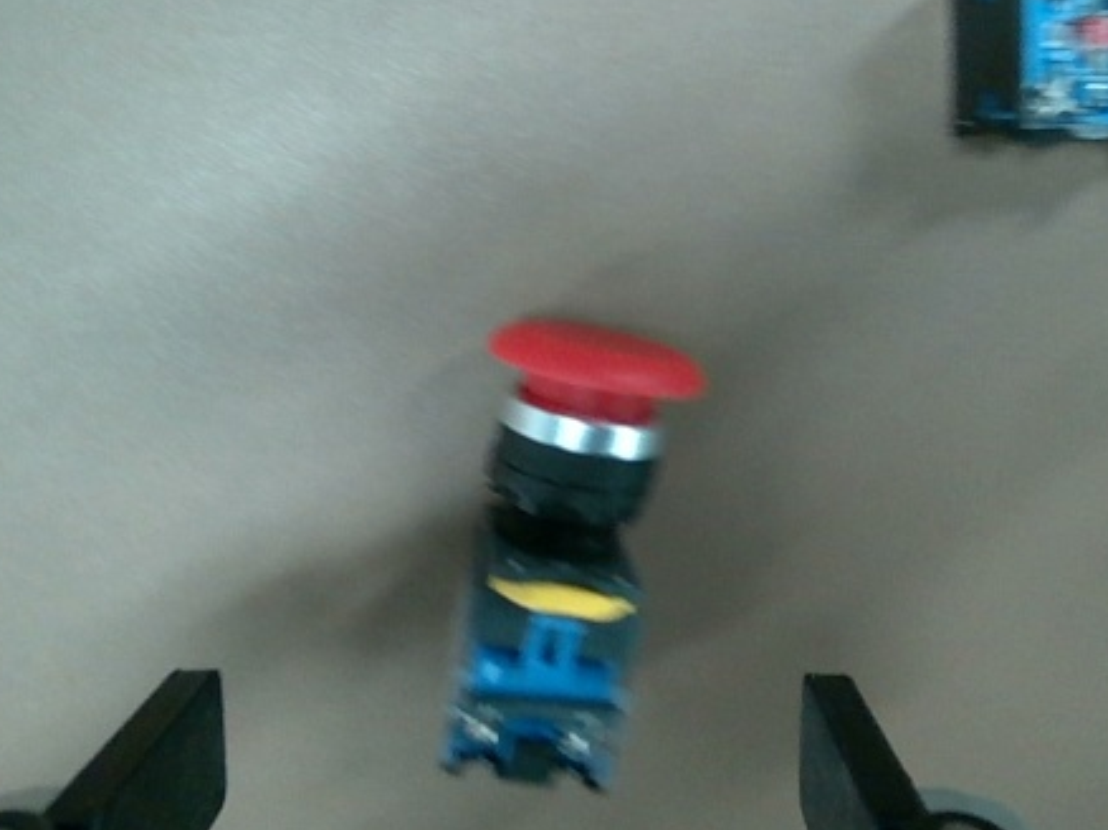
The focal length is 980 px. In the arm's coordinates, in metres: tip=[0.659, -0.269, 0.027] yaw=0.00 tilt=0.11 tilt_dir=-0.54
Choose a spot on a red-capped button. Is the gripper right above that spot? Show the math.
Red-capped button: pixel (565, 555)
Going straight down, the gripper lands at: (514, 685)
Offset right in the picture ≈ 0.010 m
Offset up in the picture ≈ 0.022 m
Picture right, in the arm's axes = (cos(yaw), sin(yaw)) = (cos(0.00), sin(0.00)) = (1.000, 0.000)
Picture up, in the arm's axes = (-sin(yaw), cos(yaw)) = (0.000, 1.000)
Move = offset right × picture right + offset up × picture up = 0.010 × (1.000, 0.000) + 0.022 × (0.000, 1.000) = (0.010, 0.022) m
Goal = tip + move = (0.659, -0.269) + (0.010, 0.022) = (0.669, -0.247) m
Length of the move = √(0.010² + 0.022²) = 0.024 m
Lined up (within 0.02 m)? 0.024 ≥ 0.02, so no
